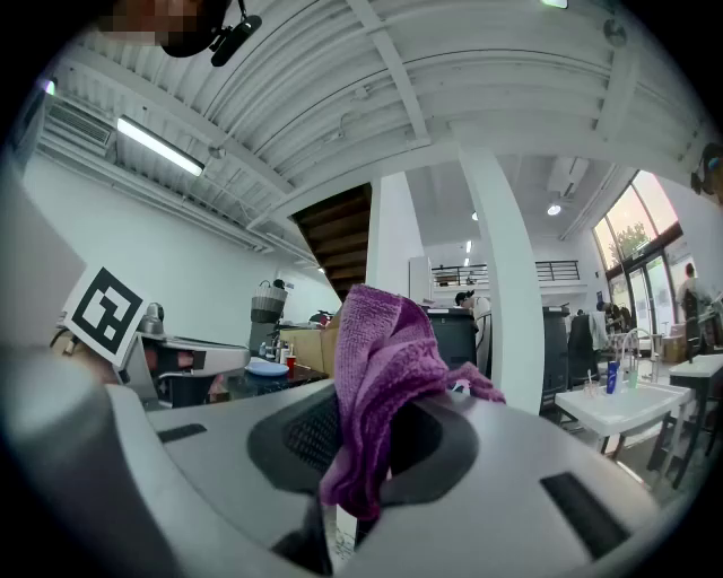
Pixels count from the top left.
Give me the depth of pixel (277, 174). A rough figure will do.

Close to 167 cm.

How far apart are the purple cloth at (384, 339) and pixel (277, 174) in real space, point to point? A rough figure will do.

They're about 241 cm apart.

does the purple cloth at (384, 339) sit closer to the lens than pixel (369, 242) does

Yep

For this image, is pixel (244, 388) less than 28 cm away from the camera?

Nope

